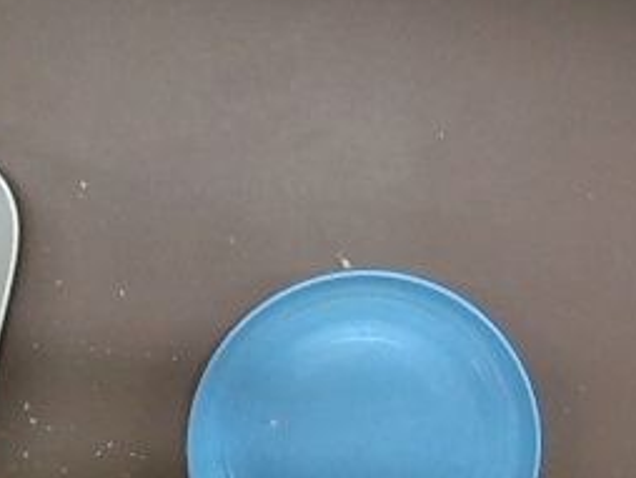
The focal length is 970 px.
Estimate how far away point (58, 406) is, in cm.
55.4
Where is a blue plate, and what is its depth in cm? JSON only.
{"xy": [366, 429], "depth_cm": 56.2}
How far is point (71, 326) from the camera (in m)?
0.553
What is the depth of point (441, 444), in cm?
56.4
